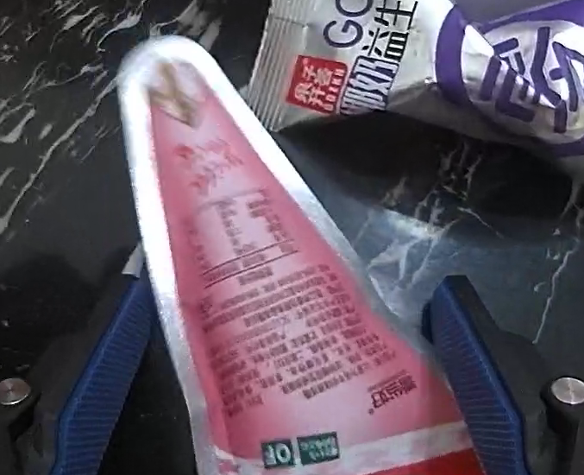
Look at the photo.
[request] From where this photo was taken, how far away is the pink pouch located at (303, 382) in centimeters? A rough figure will do. Return JSON.
[reply] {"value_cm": 11}
[request] Depth reading at the spot at pixel (69, 29) in centimeters? A rough figure will do. Return JSON.
[reply] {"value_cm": 16}
[request] Distance from camera to the spot at pixel (435, 263): does it exceed 7 cm? Return JSON.
[reply] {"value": true}
[request] How much deeper does the spot at pixel (82, 213) sit in the image than the spot at pixel (531, 443) in centimeters? A rough figure will do. Return JSON.
[reply] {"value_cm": 6}
[request] Could you tell me how far apart the spot at pixel (435, 263) and the pink pouch located at (303, 382) really are in centimeters? A rough figure will do. Return JSON.
[reply] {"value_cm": 5}
[request] Give me the range from the camera to the spot at pixel (95, 215). Report lengths in centimeters. A rough figure will do. Return JSON.
[reply] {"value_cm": 14}
[request] what depth is the spot at pixel (360, 85) at
Report lengths in centimeters. A rough figure will do. Return JSON.
[reply] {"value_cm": 12}
[request] Camera distance of the spot at pixel (241, 154) in centimeters? A rough figure will do. Return JSON.
[reply] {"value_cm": 14}
